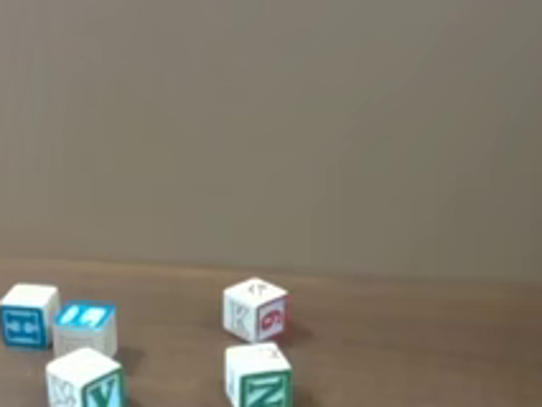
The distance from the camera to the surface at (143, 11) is 23 inches.
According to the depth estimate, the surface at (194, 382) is 19 inches from the camera.
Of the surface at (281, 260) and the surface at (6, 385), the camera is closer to the surface at (6, 385).
